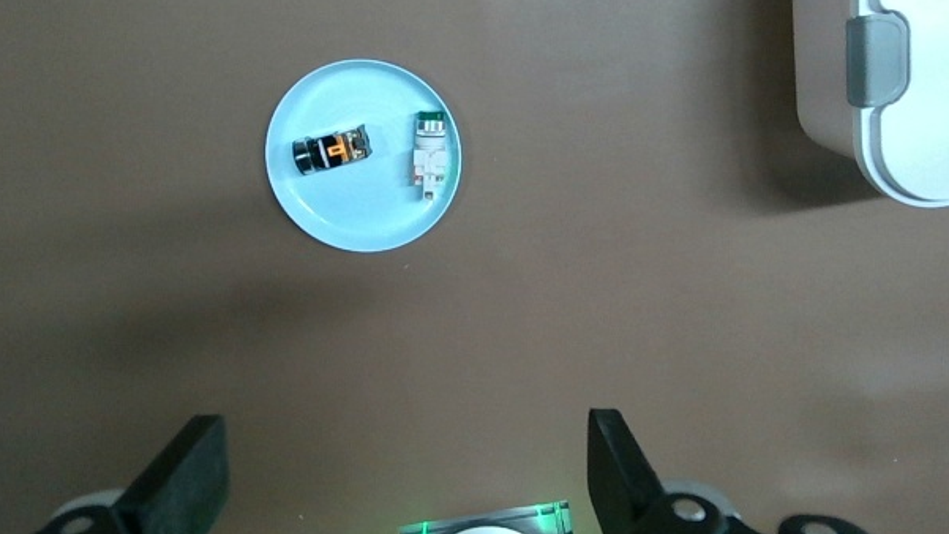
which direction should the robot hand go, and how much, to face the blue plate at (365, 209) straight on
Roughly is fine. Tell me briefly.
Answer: Move the gripper 7 cm left and 1 cm up.
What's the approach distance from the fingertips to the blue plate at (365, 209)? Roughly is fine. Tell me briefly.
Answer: 44 cm forward.
